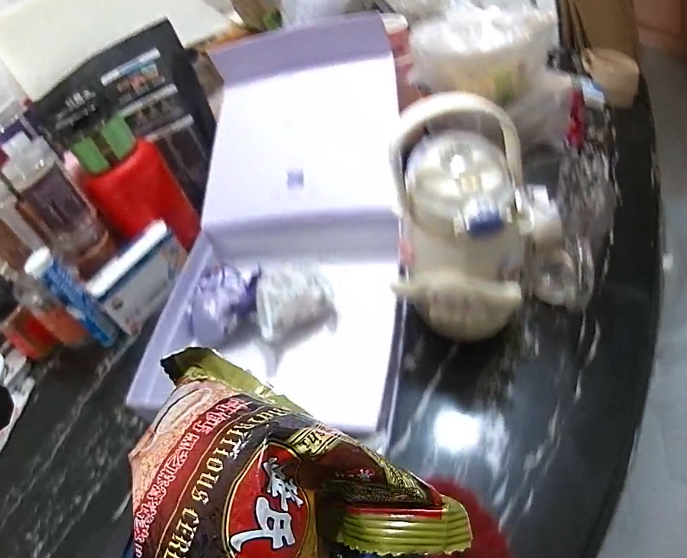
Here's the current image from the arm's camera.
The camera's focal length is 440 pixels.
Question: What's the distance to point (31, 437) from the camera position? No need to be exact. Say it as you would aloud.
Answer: Sixteen inches.

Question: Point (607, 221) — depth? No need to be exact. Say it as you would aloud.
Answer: Seventeen inches.

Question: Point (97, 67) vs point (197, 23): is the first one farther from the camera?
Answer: Nope.

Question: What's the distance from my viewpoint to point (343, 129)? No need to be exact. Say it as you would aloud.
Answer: Eighteen inches.

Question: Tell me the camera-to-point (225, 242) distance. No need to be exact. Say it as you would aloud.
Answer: Nineteen inches.

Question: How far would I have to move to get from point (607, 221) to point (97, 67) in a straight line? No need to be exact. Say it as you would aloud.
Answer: Twenty-five inches.

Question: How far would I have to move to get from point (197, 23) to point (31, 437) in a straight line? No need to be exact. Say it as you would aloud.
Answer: Twenty-seven inches.

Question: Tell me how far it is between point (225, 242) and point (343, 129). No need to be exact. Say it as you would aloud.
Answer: Seven inches.

